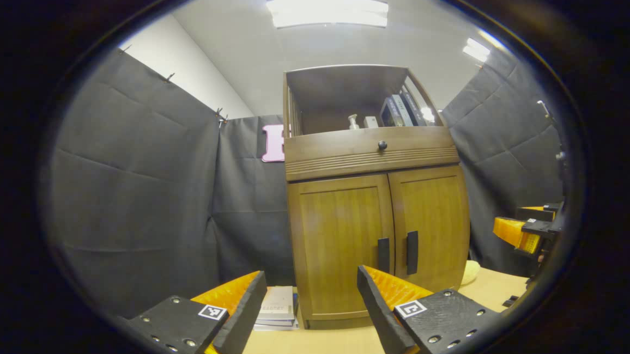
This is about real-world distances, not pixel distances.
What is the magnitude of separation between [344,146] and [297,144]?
129 mm

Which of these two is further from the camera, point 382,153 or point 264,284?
point 382,153

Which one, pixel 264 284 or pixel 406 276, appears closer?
pixel 264 284

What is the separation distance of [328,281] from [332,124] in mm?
629

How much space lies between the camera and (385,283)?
0.103m

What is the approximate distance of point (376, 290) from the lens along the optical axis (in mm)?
96

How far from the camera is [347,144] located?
46.3 cm

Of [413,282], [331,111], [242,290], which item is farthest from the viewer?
[331,111]

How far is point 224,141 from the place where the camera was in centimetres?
82.8

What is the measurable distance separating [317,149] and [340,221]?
222 millimetres

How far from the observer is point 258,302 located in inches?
3.88

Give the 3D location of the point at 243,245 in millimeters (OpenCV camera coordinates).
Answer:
(-351, 381, 741)

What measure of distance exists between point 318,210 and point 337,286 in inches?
9.77

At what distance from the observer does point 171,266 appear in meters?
0.424

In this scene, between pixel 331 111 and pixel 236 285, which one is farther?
pixel 331 111

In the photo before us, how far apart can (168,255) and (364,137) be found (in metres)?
0.850

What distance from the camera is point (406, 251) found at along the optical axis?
355mm

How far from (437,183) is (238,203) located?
80.6cm

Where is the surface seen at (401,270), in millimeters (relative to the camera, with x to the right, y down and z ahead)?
(226, 266, 345)

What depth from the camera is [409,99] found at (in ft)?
1.698

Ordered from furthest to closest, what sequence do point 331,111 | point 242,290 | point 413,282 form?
point 331,111, point 413,282, point 242,290

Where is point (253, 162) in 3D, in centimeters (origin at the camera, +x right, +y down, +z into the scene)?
(-30.0, -8.3, 81.6)

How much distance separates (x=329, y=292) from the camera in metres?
0.376
